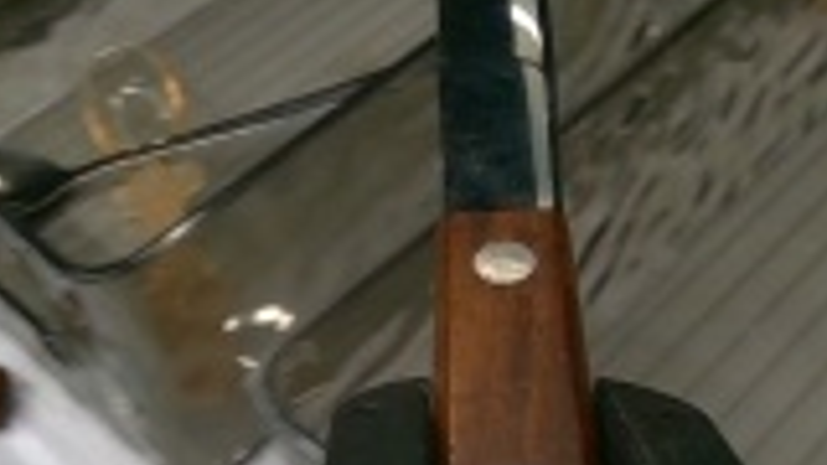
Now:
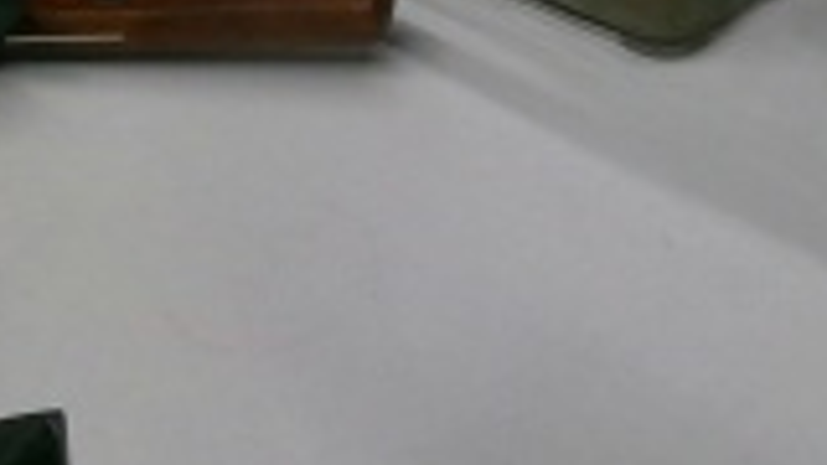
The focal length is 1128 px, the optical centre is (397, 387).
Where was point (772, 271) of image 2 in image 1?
out of view
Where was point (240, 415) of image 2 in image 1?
out of view
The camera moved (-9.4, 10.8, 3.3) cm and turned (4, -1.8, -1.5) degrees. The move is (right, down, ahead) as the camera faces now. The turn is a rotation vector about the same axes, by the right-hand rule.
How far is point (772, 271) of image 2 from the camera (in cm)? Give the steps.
Same point in image 1: out of view, so can't triangulate
Depth ≈ 18.6 cm
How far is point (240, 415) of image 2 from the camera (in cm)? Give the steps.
Same point in image 1: out of view, so can't triangulate
Depth ≈ 17.9 cm
